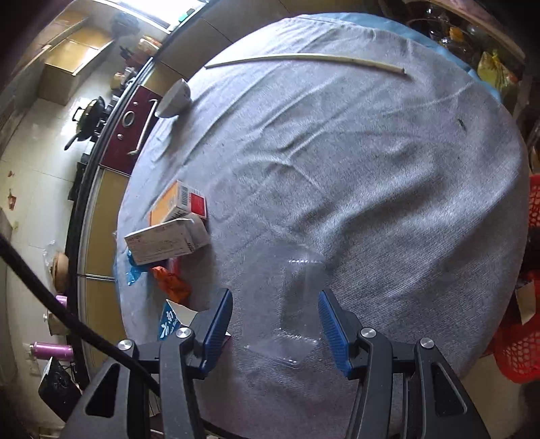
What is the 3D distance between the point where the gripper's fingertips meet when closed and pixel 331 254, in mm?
60

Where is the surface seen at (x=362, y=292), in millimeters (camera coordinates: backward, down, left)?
(-142, 40, -66)

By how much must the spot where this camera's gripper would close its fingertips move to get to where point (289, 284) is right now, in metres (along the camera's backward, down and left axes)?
(-0.048, 0.003, -0.013)

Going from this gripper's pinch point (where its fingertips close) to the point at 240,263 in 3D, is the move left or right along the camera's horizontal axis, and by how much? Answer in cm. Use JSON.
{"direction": "left", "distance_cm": 3.6}

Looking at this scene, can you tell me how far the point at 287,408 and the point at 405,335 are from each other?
0.13 m

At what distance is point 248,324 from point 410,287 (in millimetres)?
152

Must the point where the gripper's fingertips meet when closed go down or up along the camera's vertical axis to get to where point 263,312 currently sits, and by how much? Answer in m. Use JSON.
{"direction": "down", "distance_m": 0.033}

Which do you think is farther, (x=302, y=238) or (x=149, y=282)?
(x=149, y=282)

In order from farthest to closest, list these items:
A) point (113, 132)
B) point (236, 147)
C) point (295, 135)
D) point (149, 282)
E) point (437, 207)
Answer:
1. point (113, 132)
2. point (149, 282)
3. point (236, 147)
4. point (295, 135)
5. point (437, 207)

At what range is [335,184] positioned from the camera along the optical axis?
169mm

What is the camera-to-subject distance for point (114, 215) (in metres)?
0.61

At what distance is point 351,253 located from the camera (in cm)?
15.2

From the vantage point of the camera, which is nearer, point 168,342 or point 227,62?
point 168,342

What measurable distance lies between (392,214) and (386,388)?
12.5 cm

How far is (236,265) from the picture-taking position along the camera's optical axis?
0.22 metres

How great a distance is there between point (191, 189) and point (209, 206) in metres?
0.03

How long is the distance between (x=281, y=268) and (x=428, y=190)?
14.1 centimetres

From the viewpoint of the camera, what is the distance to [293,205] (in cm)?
18.9

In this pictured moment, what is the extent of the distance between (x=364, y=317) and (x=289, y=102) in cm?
24.5

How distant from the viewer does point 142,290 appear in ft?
1.16

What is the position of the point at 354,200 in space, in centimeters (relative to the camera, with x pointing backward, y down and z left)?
(-15.7, -3.1, -6.5)

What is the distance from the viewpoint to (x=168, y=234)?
0.22 m

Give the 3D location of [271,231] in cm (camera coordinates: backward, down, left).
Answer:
(-19.9, -0.7, 0.2)

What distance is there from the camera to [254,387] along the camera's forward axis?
0.577 ft

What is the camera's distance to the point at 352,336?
0.08m

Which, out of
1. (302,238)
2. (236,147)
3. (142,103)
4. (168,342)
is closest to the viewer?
(168,342)
